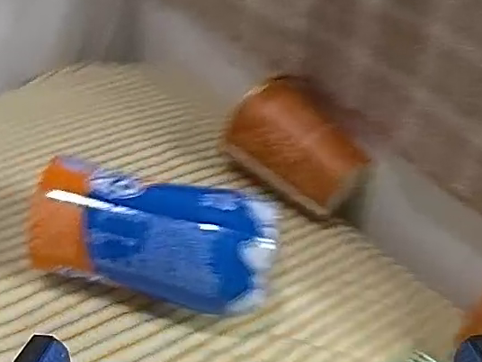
Operator: If the blue-and-orange cup were dragged vertically to the bottom of the photo, would the bottom-right quarter contain it?
Robot: no
Operator: Where, right or left, would the blue-and-orange cup be in a top-bottom flipped copy of the picture?
Robot: left
